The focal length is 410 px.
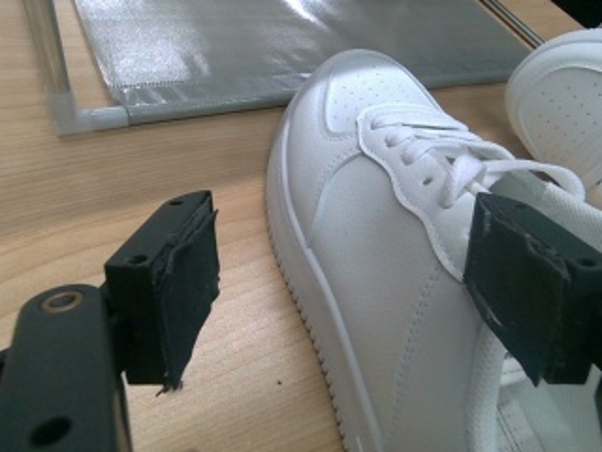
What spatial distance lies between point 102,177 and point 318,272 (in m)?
0.121

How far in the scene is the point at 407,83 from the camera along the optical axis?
22.5 centimetres

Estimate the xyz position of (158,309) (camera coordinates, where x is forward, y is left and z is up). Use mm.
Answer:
(73, 25, -15)

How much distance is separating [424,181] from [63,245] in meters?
0.156

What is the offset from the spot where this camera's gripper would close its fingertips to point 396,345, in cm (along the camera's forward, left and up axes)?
(1.8, -2.0, -4.2)

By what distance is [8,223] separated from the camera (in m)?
0.183

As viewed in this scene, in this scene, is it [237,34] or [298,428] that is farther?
[237,34]

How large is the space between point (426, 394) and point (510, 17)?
514mm

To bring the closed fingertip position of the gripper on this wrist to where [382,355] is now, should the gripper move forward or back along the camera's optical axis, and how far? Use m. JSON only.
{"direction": "forward", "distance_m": 0.023}

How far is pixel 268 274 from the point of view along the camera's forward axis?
200 mm

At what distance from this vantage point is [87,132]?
222 mm

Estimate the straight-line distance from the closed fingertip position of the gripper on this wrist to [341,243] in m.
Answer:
0.056

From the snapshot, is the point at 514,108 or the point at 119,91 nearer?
the point at 119,91

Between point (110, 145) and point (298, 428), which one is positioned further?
point (110, 145)

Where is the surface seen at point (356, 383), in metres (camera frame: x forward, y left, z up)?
(0.144, -0.020, -0.056)

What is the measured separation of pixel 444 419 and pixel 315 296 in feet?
0.252

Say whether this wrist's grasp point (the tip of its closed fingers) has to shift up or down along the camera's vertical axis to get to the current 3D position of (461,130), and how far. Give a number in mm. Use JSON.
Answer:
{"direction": "up", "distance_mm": 38}

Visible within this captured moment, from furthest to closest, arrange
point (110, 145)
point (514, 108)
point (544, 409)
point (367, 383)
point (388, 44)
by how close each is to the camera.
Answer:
1. point (388, 44)
2. point (514, 108)
3. point (110, 145)
4. point (544, 409)
5. point (367, 383)

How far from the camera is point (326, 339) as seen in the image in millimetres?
167

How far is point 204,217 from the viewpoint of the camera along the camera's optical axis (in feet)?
0.316

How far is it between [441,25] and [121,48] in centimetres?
31.2

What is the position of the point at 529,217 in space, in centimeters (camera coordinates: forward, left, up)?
(8.4, -4.9, 0.2)

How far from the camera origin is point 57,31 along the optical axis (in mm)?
177

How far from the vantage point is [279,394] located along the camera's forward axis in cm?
16.9

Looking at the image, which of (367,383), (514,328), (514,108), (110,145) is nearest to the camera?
(514,328)

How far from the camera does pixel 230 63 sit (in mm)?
285

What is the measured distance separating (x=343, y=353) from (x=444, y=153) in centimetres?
8.5
